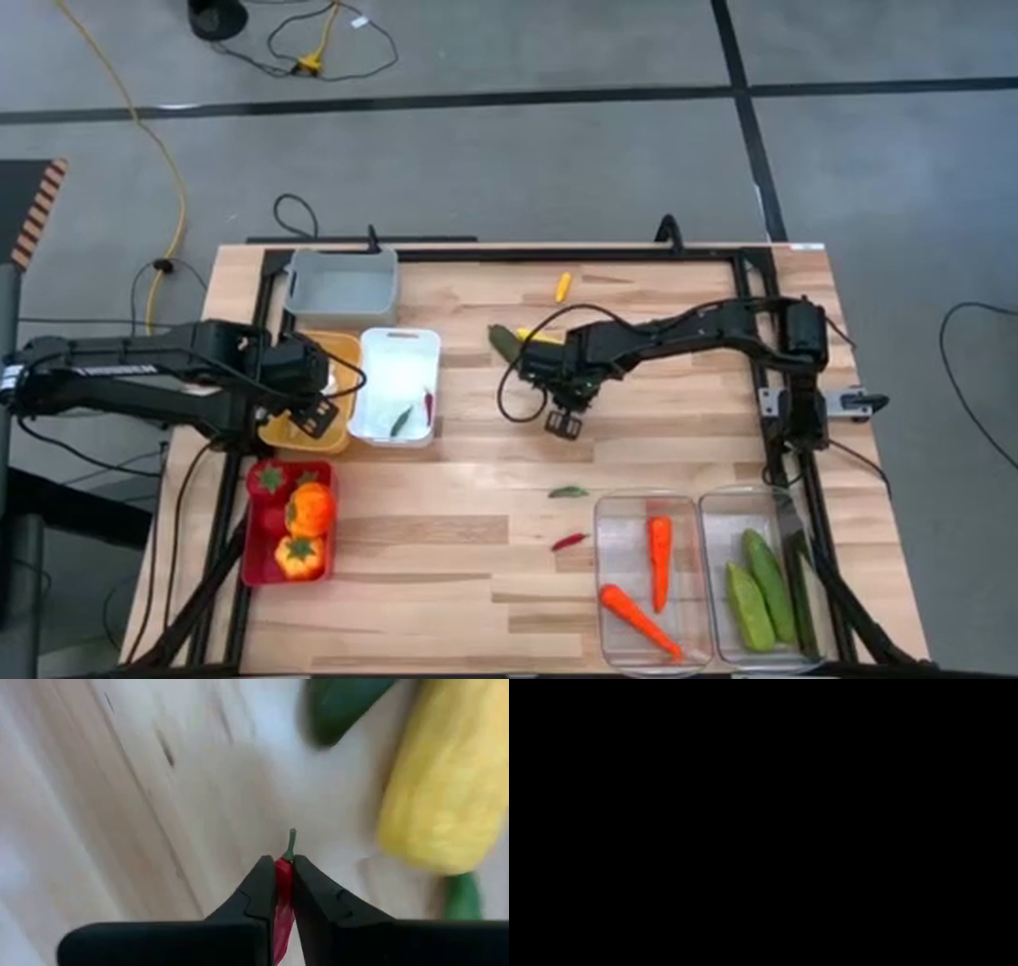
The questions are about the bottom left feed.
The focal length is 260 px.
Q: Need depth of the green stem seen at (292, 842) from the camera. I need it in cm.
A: about 11.6cm
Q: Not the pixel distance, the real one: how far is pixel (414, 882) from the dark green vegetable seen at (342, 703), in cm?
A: about 9.2cm
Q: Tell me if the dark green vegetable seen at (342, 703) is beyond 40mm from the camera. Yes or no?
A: yes
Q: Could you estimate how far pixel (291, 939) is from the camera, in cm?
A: about 12.6cm
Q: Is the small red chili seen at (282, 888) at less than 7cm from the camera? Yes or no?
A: no
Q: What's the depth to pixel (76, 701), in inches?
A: about 4.0in
